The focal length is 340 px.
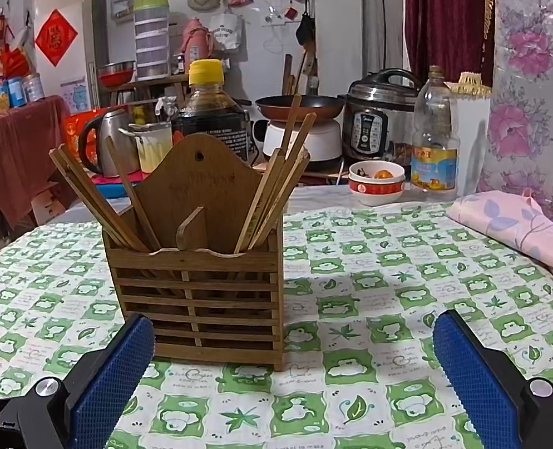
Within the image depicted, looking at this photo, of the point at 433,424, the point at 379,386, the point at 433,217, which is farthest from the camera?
the point at 433,217

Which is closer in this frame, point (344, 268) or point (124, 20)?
point (344, 268)

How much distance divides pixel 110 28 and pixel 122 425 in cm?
277.7

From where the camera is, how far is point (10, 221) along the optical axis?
145.8cm

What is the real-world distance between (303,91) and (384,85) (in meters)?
1.469

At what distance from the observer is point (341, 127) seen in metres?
0.952

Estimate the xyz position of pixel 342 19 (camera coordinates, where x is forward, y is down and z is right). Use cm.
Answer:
(190.4, -133.4, 41.3)

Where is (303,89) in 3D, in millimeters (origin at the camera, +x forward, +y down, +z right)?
(2238, -934, 180)

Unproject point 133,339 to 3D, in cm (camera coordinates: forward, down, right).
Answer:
(8.9, 3.3, -4.2)

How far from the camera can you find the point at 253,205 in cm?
26.0

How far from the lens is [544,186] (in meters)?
0.455

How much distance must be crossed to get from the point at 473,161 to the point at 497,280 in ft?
1.537

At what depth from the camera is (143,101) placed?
6.618ft

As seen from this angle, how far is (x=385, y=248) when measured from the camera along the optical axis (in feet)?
1.600

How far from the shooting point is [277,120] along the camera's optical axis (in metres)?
0.884

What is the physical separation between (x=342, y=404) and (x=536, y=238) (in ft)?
1.223

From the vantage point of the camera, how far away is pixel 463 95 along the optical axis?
74.7 centimetres

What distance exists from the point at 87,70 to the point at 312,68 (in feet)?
5.258

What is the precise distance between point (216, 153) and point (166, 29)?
2097 mm

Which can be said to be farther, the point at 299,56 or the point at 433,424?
the point at 299,56

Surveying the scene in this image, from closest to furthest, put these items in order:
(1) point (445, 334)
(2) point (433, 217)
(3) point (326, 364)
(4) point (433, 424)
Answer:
(1) point (445, 334), (4) point (433, 424), (3) point (326, 364), (2) point (433, 217)

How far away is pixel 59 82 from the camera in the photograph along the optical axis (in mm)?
2005

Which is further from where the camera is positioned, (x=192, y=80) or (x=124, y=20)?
(x=124, y=20)
